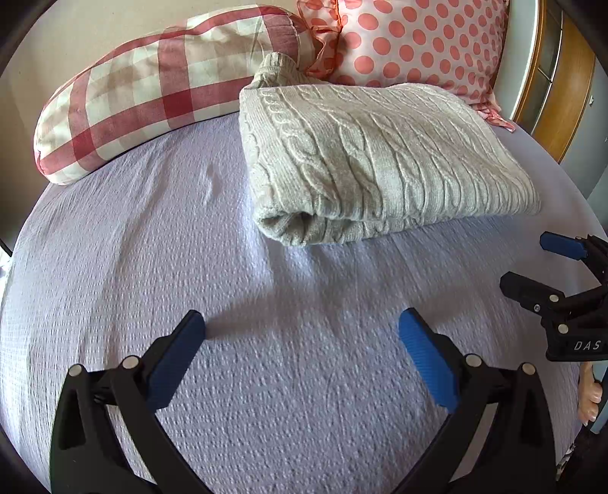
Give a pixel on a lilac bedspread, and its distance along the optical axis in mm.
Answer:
<228, 304>, 118mm
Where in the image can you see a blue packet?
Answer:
I don't see any blue packet in this image.
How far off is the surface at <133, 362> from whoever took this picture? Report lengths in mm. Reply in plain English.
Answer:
Maybe 60mm.
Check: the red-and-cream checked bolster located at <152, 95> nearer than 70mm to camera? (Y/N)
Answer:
N
